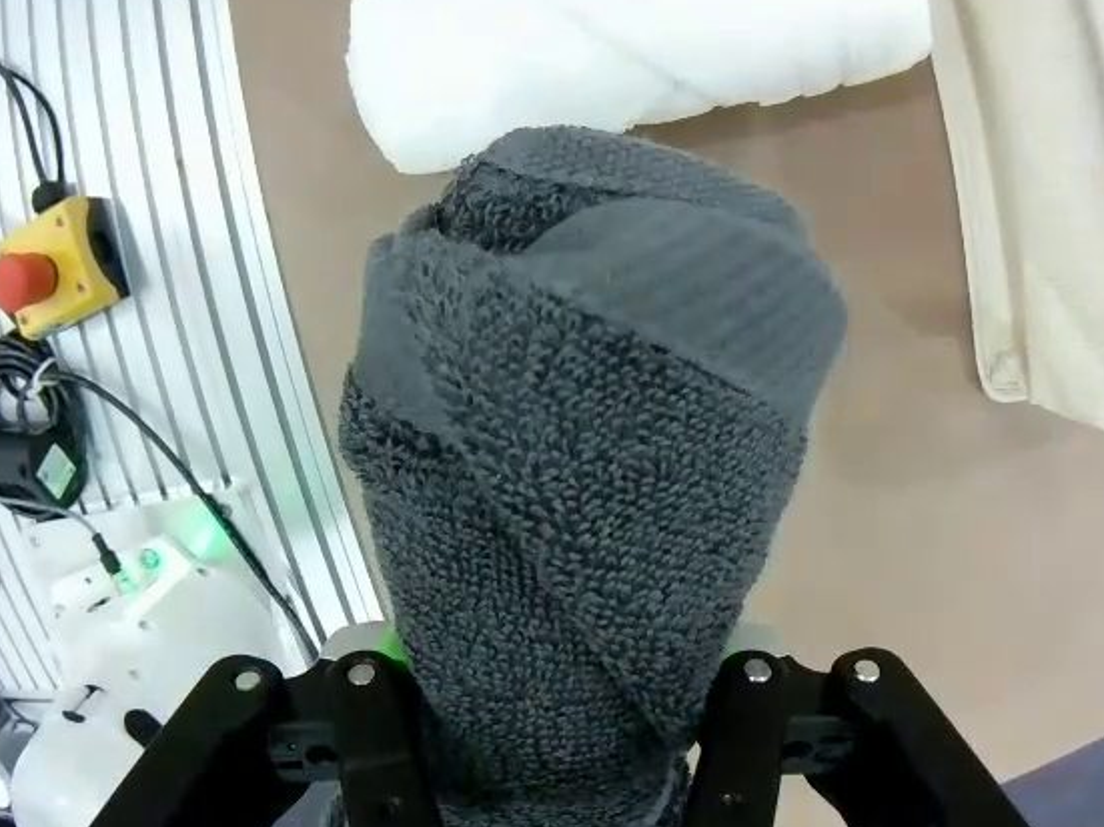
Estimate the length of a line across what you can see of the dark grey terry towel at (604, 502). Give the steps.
Real span ≈ 6.0 cm
Endpoints: (340, 416), (765, 555)
Apparent span = √((765 - 340)² + (555 - 416)²) = 447 px
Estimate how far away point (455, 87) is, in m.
0.224
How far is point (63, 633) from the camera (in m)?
0.432
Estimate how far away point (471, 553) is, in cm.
9.1
